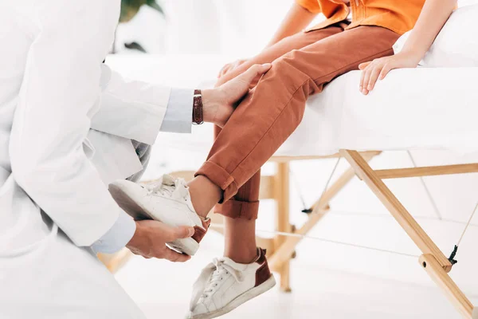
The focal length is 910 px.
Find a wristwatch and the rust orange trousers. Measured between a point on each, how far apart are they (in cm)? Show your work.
Wristwatch: pixel (197, 108), depth: about 169.4 cm
Rust orange trousers: pixel (282, 105), depth: about 168.6 cm
Gap in the image plane: about 15.8 cm
Depth gap = 169.4 - 168.6 = 0.8 cm
Straight-line distance = sqrt(gap in the image plane^2 + depth gap^2) = sqrt(15.8^2 + 0.8^2) = 15.8 cm
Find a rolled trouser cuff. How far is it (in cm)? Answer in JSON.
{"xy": [238, 209], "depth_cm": 182.3}
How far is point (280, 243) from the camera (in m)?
2.38
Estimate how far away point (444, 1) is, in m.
1.71
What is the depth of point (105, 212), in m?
1.38
